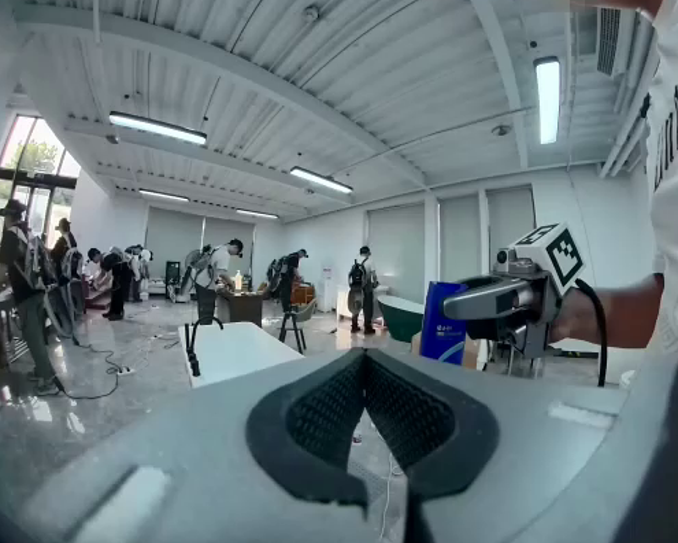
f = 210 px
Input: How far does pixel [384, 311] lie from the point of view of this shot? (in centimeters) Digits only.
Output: 357.0
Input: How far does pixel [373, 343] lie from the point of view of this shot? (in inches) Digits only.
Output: 133.0
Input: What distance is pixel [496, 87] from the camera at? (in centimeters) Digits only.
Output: 114.0
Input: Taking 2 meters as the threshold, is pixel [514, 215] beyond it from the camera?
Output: yes
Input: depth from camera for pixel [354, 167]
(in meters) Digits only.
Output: 3.081
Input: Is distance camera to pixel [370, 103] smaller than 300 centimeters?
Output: yes
